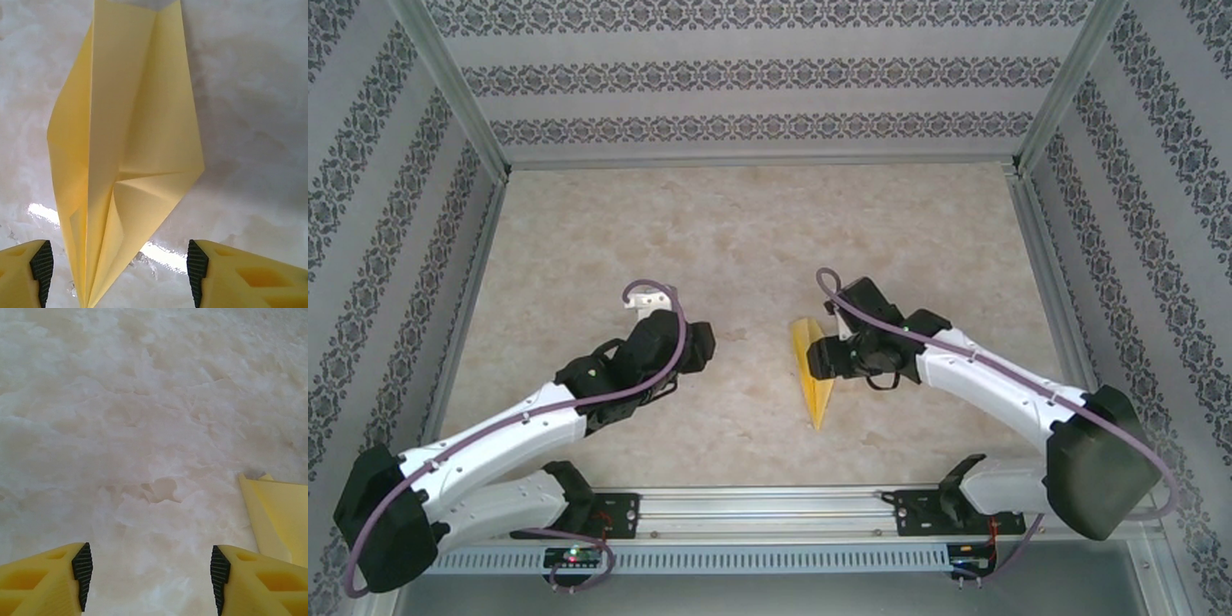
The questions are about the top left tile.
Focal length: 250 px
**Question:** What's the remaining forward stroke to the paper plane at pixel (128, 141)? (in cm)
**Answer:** 8.0

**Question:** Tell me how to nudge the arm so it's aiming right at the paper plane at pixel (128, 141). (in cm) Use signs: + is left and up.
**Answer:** [-0.6, +1.1]

